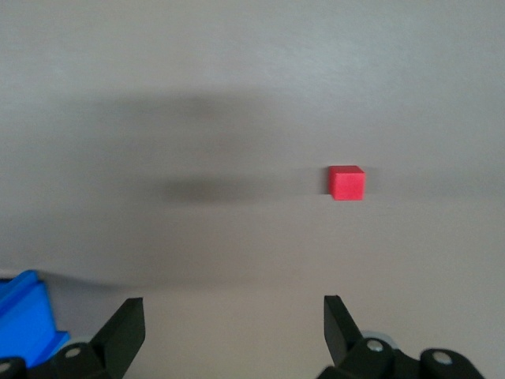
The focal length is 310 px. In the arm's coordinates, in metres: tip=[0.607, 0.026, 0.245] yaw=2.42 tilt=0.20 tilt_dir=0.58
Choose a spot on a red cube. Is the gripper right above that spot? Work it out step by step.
Red cube: pixel (346, 181)
Spot straight below the gripper: (254, 177)
Offset right in the image ≈ 0.111 m
Offset up in the image ≈ 0.004 m
Image right, in the arm's axes = (cos(yaw), sin(yaw)) = (cos(2.42), sin(2.42)) = (-0.751, 0.661)
Image up, in the arm's axes = (-sin(yaw), cos(yaw)) = (-0.661, -0.751)
Move = offset right * image right + offset up * image up = 0.111 * (-0.751, 0.661) + 0.004 * (-0.661, -0.751) = (-0.086, 0.070) m
New position = tip + move = (0.607, 0.026) + (-0.086, 0.070) = (0.521, 0.096) m
Length of the move = sqrt((-0.086)^2 + 0.070^2) = 0.111 m
Lined up (within 0.02 m)? 0.111 >= 0.02, so no
